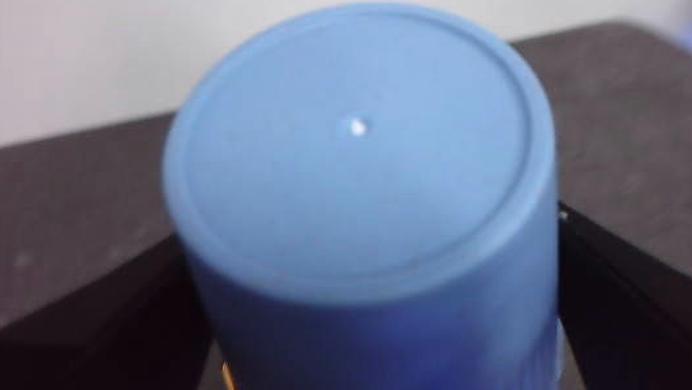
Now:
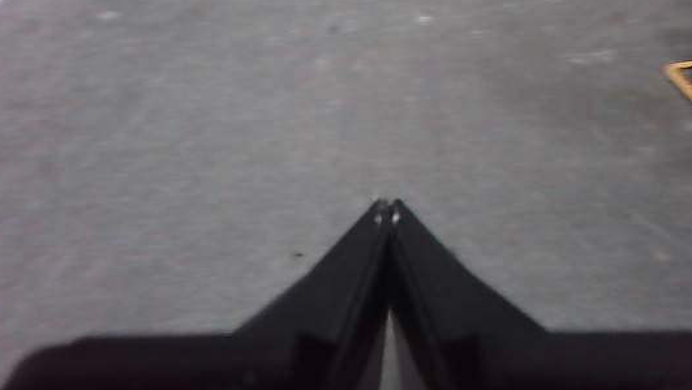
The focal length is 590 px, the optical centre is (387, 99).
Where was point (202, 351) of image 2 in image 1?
on the gripper
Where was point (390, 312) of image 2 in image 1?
on the gripper
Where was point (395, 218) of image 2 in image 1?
on the gripper
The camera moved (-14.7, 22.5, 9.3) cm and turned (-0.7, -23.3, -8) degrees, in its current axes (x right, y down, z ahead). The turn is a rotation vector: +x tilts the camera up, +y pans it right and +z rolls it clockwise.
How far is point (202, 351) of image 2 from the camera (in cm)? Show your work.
Match in image 1: it moves with the camera, so can't triangulate
Depth: about 5.5 cm
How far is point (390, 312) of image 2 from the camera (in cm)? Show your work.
Match in image 1: it moves with the camera, so can't triangulate
Depth: about 12.1 cm
